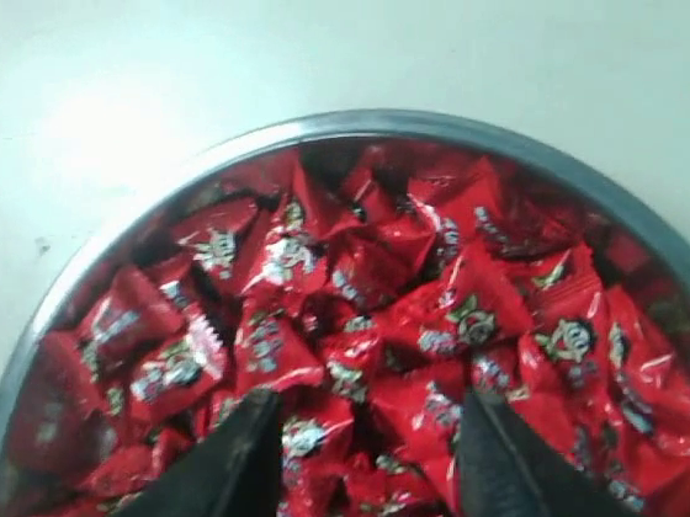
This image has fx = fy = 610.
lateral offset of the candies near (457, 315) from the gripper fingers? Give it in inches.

Right by 0.9 in.

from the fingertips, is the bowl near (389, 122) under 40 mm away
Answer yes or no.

No.

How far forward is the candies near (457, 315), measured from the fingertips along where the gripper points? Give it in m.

Approximately 0.052 m.

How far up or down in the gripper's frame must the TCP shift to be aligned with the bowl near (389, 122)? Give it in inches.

Up by 2.0 in.

